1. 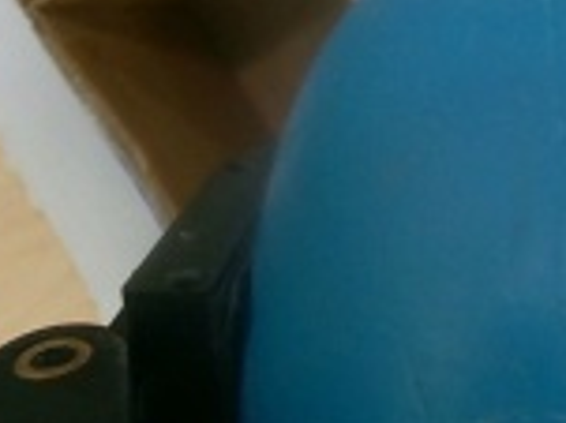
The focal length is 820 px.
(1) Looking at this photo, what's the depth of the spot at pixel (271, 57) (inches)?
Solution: Estimated at 17 in.
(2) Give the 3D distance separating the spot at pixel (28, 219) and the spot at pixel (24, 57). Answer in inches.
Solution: 4 in or so.
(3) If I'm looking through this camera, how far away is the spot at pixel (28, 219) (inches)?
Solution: Around 20 in.
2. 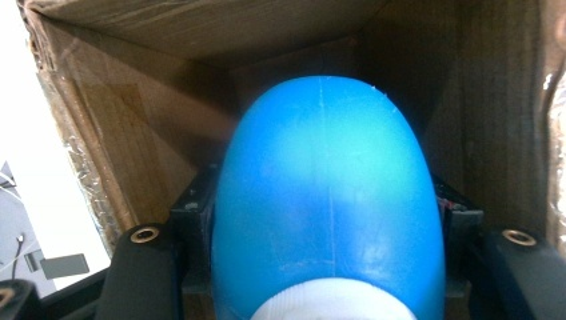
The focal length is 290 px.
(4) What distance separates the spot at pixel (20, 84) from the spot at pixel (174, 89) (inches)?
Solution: It comes to 9 in.
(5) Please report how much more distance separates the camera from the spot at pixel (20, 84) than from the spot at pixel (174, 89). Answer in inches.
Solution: Roughly 5 in.
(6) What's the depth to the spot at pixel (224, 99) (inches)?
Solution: Roughly 7 in from the viewpoint.
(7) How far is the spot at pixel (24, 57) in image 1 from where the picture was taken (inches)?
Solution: Roughly 19 in.
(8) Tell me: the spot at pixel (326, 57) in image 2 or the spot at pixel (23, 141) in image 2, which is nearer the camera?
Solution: Looks like the spot at pixel (326, 57) in image 2.
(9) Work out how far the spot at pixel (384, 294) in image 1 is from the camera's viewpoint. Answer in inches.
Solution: Estimated at 3 in.
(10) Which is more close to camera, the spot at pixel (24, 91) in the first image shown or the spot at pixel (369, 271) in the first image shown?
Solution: Should be the spot at pixel (369, 271) in the first image shown.
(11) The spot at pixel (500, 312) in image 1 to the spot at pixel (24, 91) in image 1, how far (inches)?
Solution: Straight line: 18 in.
